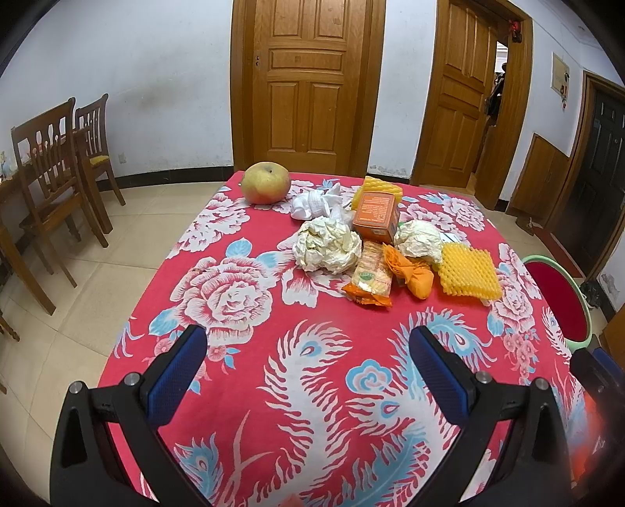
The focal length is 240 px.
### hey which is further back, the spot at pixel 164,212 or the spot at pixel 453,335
The spot at pixel 164,212

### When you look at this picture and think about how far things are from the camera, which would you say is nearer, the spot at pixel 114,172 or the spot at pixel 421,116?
The spot at pixel 421,116

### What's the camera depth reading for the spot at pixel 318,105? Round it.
Approximately 151cm

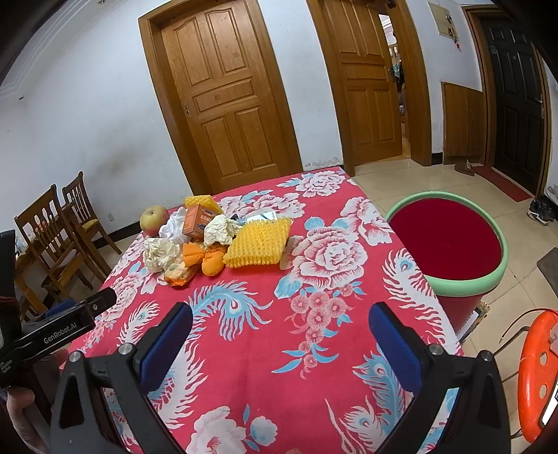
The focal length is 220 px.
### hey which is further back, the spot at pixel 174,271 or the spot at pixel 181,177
The spot at pixel 181,177

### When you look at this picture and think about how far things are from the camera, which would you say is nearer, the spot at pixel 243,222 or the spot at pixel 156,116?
The spot at pixel 243,222

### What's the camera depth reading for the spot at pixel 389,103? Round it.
Approximately 164cm

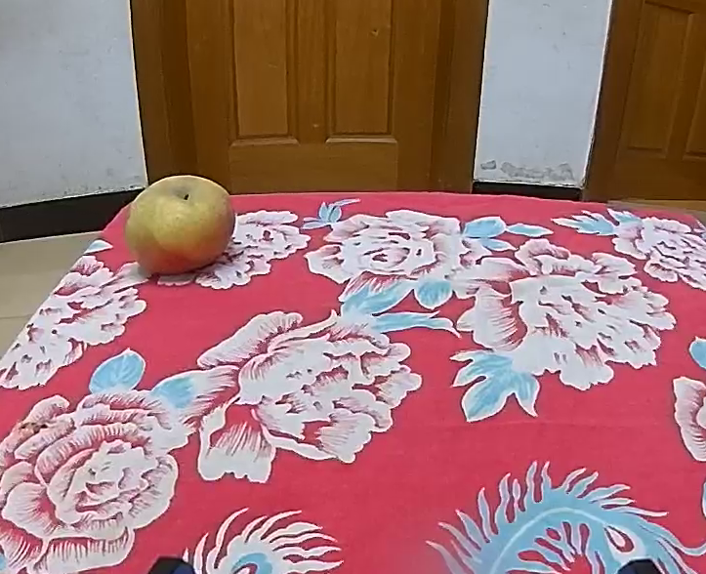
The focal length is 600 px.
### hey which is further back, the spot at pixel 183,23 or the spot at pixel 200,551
The spot at pixel 183,23

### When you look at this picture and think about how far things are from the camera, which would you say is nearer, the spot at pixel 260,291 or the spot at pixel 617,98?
The spot at pixel 260,291

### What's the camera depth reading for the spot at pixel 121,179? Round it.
Approximately 178cm

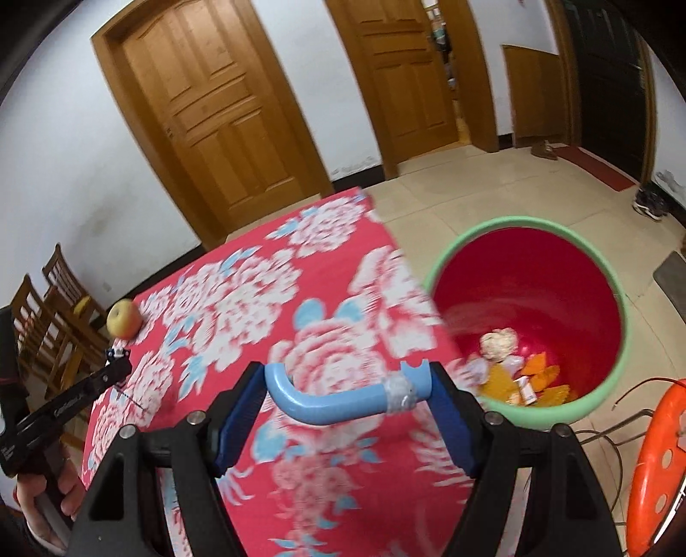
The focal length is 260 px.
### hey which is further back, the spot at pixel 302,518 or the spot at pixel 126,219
The spot at pixel 126,219

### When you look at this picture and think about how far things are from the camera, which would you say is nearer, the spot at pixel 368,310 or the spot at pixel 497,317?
The spot at pixel 368,310

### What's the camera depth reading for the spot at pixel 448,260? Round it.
Approximately 29cm

